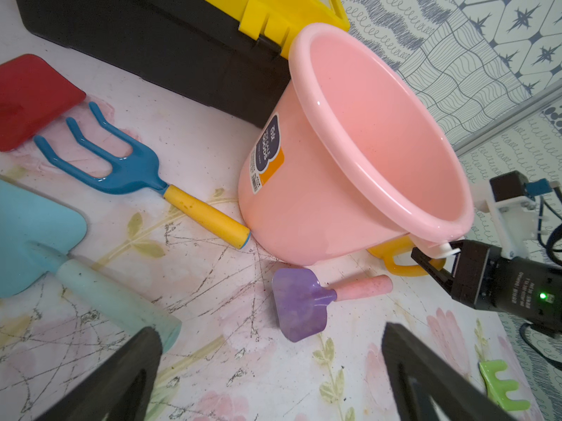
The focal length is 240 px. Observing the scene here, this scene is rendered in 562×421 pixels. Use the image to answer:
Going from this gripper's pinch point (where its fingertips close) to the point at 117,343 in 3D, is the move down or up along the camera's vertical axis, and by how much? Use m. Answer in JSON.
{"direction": "down", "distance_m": 0.053}

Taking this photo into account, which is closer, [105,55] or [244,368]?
[244,368]

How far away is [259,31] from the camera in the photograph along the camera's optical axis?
0.828 ft

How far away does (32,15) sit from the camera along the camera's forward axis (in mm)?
234

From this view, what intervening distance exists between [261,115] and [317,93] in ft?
0.786

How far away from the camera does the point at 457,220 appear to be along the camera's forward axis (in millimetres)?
192

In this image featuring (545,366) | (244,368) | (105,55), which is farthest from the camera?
(545,366)

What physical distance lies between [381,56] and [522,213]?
43.9 cm

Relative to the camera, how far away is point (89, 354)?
177 millimetres

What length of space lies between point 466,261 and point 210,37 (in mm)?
372

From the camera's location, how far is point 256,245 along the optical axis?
29.8cm

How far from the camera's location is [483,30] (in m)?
0.515

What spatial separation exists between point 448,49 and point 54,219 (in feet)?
2.481

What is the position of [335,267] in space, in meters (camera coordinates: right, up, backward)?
(0.080, -0.079, -0.357)

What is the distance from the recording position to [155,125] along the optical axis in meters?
0.291

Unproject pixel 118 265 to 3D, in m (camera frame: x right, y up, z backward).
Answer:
(-0.148, -0.047, -0.211)

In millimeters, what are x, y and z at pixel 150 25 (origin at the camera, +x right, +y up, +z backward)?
(-143, 191, -250)

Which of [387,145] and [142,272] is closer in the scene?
[142,272]

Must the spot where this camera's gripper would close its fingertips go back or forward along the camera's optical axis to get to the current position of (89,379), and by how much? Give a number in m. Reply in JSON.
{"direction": "back", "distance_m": 0.030}

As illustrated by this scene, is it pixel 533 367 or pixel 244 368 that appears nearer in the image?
pixel 244 368

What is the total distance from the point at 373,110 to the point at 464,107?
1.835ft

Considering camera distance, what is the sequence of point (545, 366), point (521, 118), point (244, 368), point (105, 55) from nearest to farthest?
point (244, 368) → point (105, 55) → point (545, 366) → point (521, 118)

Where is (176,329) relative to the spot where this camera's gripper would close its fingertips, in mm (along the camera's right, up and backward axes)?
(-77, -38, -86)

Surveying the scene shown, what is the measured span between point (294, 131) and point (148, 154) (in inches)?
7.00

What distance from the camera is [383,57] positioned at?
0.550 metres

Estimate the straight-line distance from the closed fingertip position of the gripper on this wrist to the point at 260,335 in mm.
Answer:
176

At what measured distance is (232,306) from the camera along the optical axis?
25.1cm
